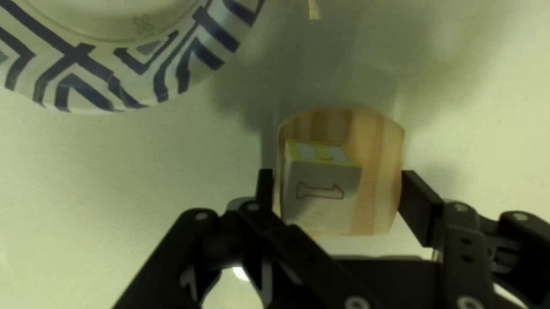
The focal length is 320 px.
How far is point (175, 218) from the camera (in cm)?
18.7
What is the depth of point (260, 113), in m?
0.168
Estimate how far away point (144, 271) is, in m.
0.087
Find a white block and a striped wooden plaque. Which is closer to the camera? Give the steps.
White block: pixel (320, 193), depth ~ 13.1 cm
Striped wooden plaque: pixel (377, 171), depth ~ 15.7 cm
Compare the depths: 13.1 < 15.7
Closer: white block
